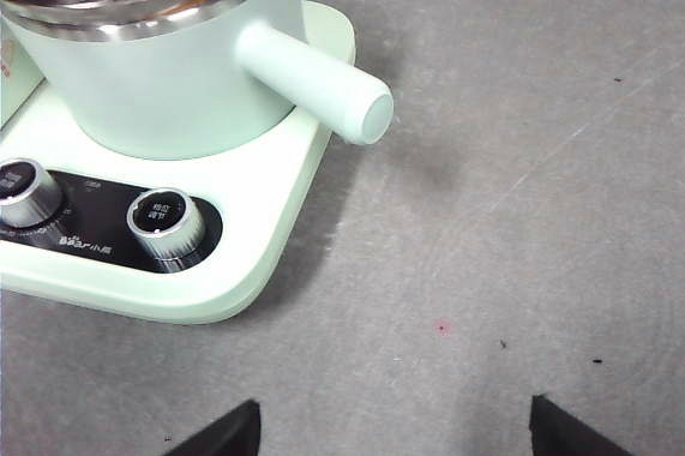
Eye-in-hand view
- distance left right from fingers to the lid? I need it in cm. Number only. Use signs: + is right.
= -13.6
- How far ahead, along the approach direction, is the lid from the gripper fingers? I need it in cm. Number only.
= 16.7
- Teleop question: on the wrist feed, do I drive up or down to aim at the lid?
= up
